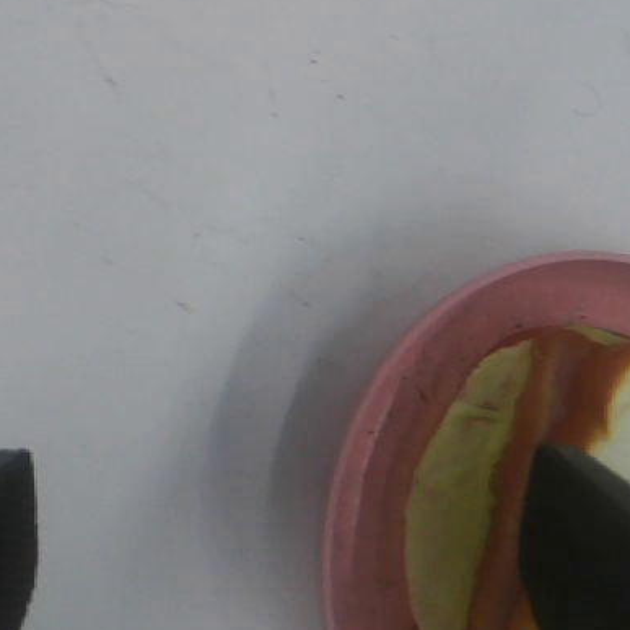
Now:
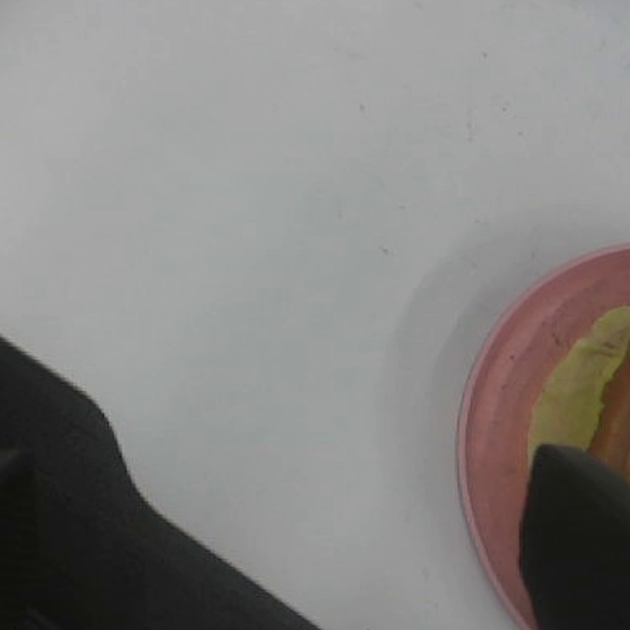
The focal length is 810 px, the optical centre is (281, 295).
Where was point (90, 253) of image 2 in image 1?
out of view
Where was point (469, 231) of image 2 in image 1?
[294, 255]
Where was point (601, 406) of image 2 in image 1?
[492, 499]
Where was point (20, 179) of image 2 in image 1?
out of view
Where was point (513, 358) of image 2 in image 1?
[374, 440]
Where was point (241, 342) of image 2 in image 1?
out of view
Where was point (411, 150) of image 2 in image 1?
[198, 143]
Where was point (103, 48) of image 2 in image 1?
out of view
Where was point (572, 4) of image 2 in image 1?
out of view
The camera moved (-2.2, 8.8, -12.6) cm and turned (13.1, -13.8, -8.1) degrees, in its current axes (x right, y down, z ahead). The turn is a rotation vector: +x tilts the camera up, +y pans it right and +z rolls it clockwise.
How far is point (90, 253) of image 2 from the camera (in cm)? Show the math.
Same point in image 1: out of view, so can't triangulate
Depth by eye ~ 38.5 cm
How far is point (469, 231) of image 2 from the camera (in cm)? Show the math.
Same point in image 1: (294, 255)
Lens distortion: small
With the camera's turn undone = (294, 255) rotated by (-13.1, 13.8, 8.1) degrees = (488, 461)
Parallax in y = 461 - 231 = 230 px
Pixels from centre = 461 - 295 = 166 px
Depth = (focal length * move down - pixels from centre * move ahead) / parallax = (810 * 8.8 - 166 * (-12.6)) / 230 = (7128 - (-2091.6)) / 230 = 9219.6 / 230 = 40.1 cm
